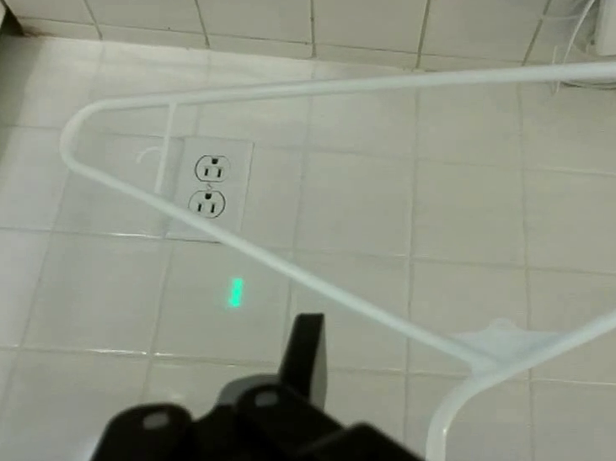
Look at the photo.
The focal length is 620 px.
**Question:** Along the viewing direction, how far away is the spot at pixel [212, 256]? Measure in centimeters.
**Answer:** 59.7 cm

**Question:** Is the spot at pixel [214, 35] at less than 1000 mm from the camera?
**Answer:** Yes

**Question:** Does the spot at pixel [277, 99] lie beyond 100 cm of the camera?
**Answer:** No

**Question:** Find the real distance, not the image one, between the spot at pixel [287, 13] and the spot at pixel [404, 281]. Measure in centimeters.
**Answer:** 29.2 cm

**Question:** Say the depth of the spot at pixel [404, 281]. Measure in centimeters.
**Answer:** 58.0 cm

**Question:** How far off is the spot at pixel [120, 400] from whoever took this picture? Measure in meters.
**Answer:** 0.545 m

